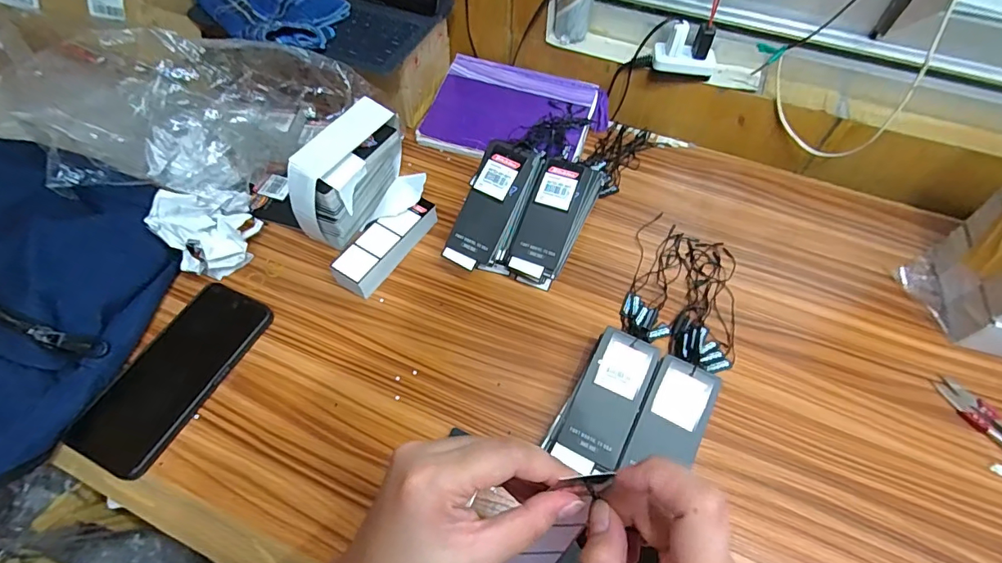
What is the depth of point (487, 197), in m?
0.455
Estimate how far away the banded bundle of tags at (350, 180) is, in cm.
48.7
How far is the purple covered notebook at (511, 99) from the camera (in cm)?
60.0
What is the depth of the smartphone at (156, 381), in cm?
41.5
